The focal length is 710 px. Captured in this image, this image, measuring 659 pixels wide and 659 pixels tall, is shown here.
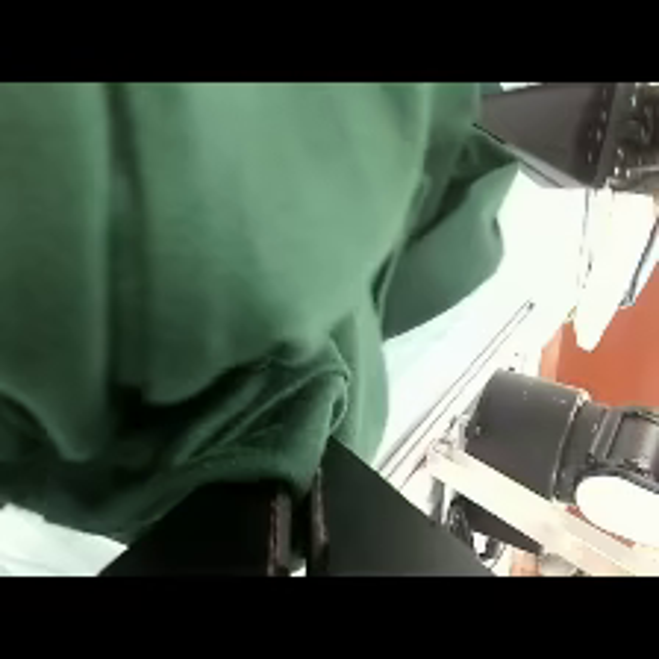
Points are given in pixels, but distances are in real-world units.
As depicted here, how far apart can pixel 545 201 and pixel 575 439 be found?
9.43 inches

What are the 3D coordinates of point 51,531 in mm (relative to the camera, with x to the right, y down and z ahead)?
(-80, 59, 221)

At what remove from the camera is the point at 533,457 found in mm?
565

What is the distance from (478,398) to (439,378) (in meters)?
0.113

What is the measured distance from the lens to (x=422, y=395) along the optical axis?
1.613ft

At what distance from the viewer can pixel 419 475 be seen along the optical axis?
1.745ft

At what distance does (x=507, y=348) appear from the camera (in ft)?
2.191

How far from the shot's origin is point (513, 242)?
605 millimetres

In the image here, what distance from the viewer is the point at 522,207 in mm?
602

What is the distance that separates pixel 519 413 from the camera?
0.586 m

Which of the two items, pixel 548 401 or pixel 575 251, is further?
pixel 575 251

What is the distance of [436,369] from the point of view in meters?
0.506

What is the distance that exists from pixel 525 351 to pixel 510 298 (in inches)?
4.60

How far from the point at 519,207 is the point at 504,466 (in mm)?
217

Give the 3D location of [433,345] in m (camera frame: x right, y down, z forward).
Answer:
(0.088, 0.003, 0.490)

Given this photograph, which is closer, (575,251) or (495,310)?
(495,310)

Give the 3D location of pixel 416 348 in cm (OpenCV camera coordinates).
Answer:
(7.1, 0.5, 46.2)

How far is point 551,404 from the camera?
574mm

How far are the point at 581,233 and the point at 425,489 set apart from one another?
1.476 ft

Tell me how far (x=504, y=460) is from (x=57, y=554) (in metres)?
0.432
